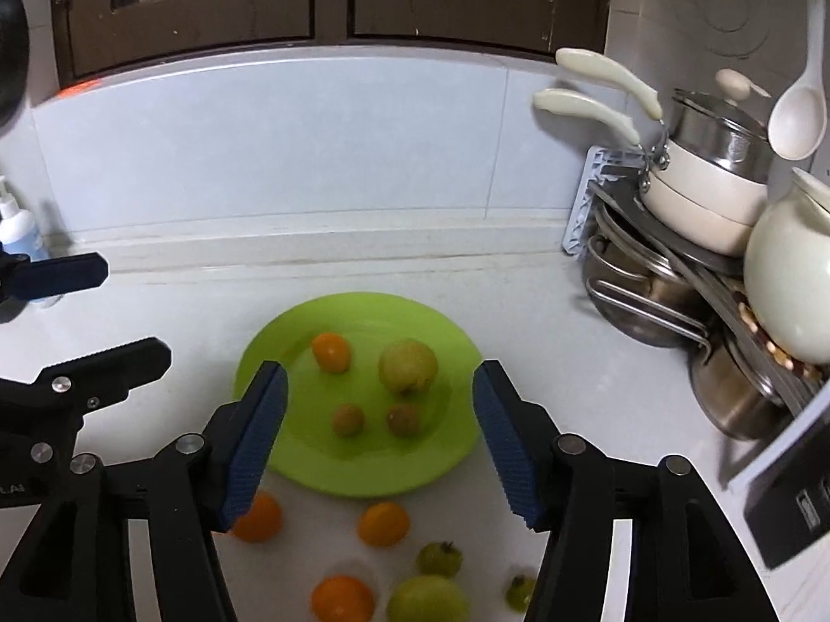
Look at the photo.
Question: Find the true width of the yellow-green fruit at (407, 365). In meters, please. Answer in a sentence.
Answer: To grasp the yellow-green fruit at (407, 365), the gripper must open about 0.049 m.

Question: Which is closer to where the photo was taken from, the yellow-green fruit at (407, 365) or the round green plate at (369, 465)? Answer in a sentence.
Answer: Of the yellow-green fruit at (407, 365) and the round green plate at (369, 465), nearest the camera position is the round green plate.

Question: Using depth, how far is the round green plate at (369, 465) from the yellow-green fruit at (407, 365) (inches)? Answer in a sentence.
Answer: A straight line from the round green plate at (369, 465) to the yellow-green fruit at (407, 365) would be 3.4 in long.

